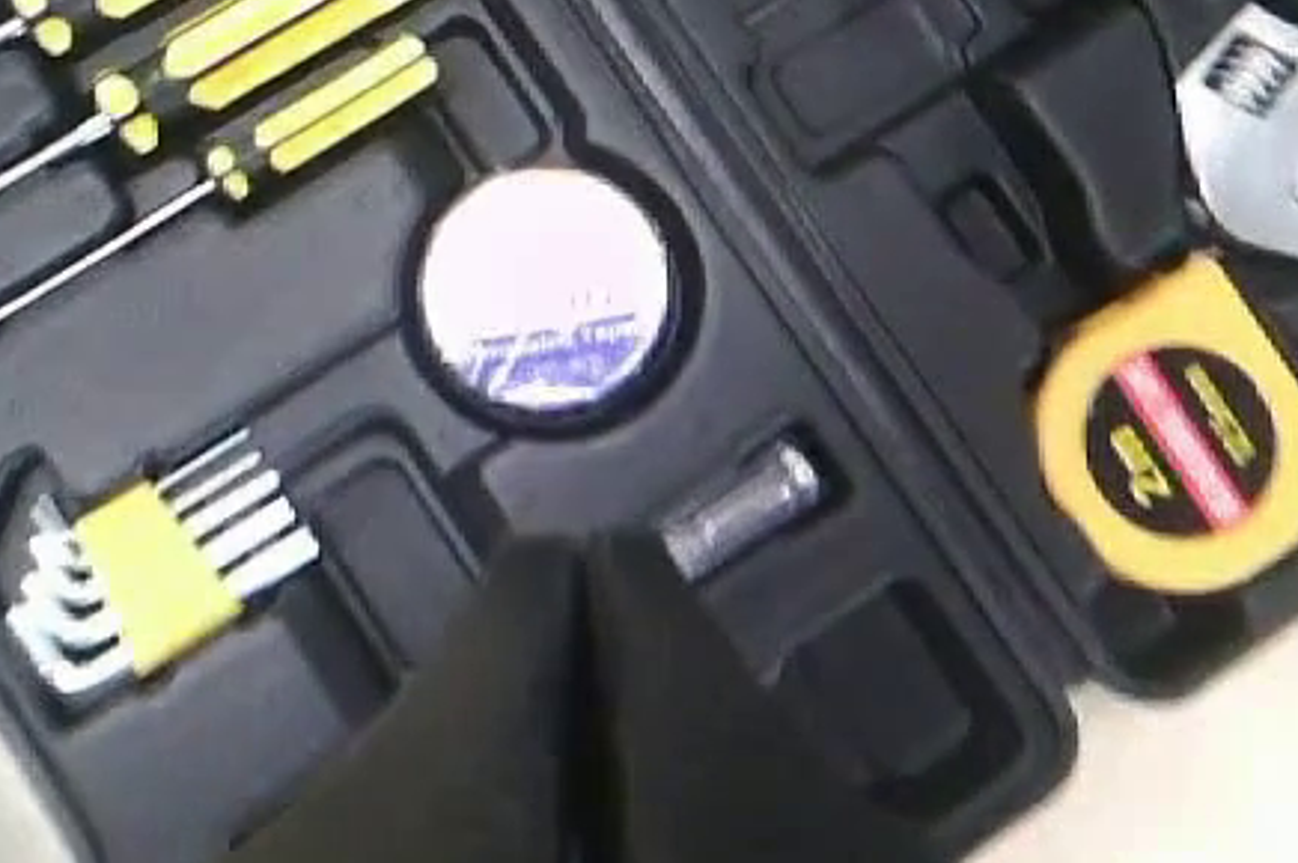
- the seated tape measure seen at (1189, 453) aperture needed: 2.2 in
